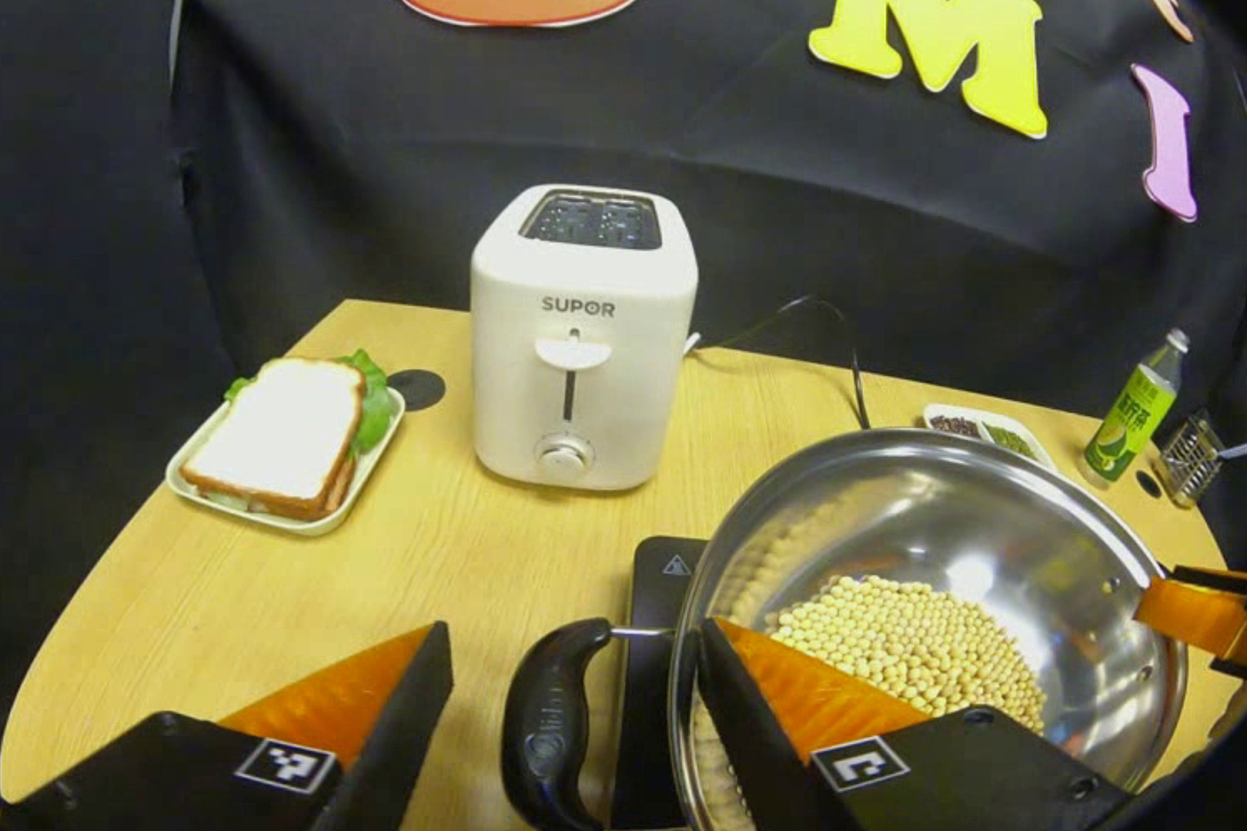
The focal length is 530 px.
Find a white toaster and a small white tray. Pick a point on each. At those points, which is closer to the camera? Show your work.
White toaster: at (585, 278), depth ≈ 24.1 cm
Small white tray: at (370, 457), depth ≈ 32.4 cm
Compare the depths: 24.1 < 32.4
Closer: white toaster
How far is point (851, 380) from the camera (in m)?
0.493
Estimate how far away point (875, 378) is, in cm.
49.5
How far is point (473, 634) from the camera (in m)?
0.241
